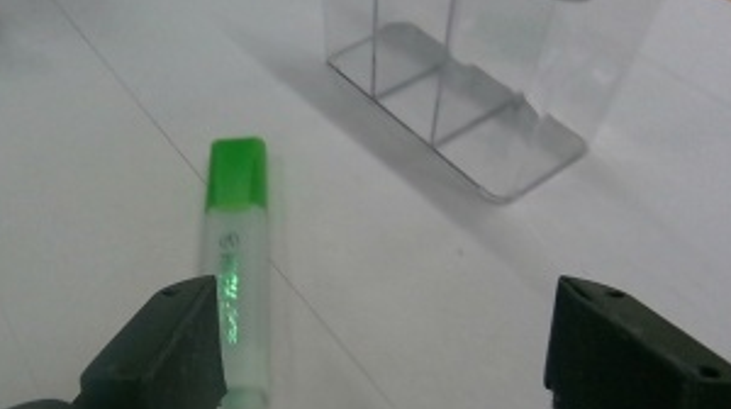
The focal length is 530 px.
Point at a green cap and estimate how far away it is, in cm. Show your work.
Pixel: (237, 191)
Opposite edges: (210, 174), (264, 174)
Span in pixels = 264 - 210 = 54 px
Actual span ~ 2.2 cm
Depth = focal length * actual span / span in pixels = 530 * 2.2 / 54 = 21.6 cm
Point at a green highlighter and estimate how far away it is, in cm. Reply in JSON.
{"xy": [237, 259], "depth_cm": 18.9}
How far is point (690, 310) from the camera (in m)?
0.189
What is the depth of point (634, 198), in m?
0.219
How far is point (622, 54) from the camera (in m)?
0.185
